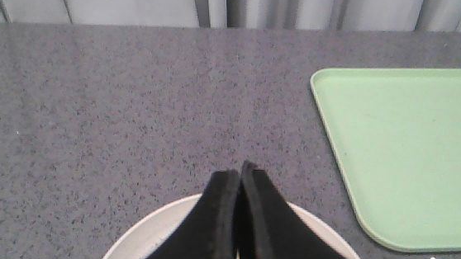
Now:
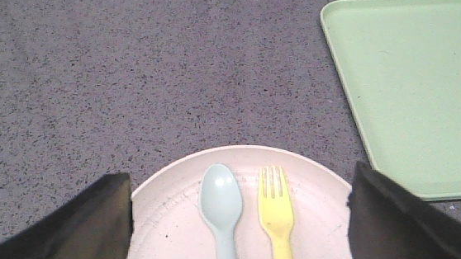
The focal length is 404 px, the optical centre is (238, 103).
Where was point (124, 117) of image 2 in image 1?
[123, 163]
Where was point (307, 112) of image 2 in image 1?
[297, 166]
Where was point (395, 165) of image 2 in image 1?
[379, 218]
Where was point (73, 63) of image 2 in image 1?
[78, 113]
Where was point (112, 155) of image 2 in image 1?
[109, 197]
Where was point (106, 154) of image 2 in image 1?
[103, 196]
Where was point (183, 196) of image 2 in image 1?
hidden
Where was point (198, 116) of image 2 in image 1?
[194, 165]
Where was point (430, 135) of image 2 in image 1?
[412, 192]
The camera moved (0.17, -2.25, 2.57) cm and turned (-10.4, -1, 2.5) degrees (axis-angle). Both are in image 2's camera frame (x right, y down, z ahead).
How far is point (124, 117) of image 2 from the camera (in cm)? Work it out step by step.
Same point in image 1: (123, 163)
Lens distortion: small
With the camera's turn undone = (123, 163) rotated by (10.4, 1, -2.5) degrees = (133, 94)
Parallax in y = 94 − 117 = -23 px
Pixels from centre = 94 − 103 = -9 px
Depth = (focal length × move down − pixels from centre × move ahead) ÷ parallax = (404 × (-2.25) − (-9) × 2.57) ÷ (-23) = (-909 − (-23.13)) ÷ (-23) = -885.87 ÷ (-23) = 38.5 cm
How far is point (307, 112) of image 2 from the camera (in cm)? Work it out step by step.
Same point in image 1: (297, 166)
Lens distortion: small
With the camera's turn undone = (297, 166) rotated by (10.4, 1, -2.5) degrees = (305, 89)
Parallax in y = 89 − 112 = -23 px
Pixels from centre = 89 − 103 = -14 px
Depth = (focal length × move down − pixels from centre × move ahead) ÷ parallax = (404 × (-2.25) − (-14) × 2.57) ÷ (-23) = (-909 − (-35.98)) ÷ (-23) = -873.02 ÷ (-23) = 38.0 cm
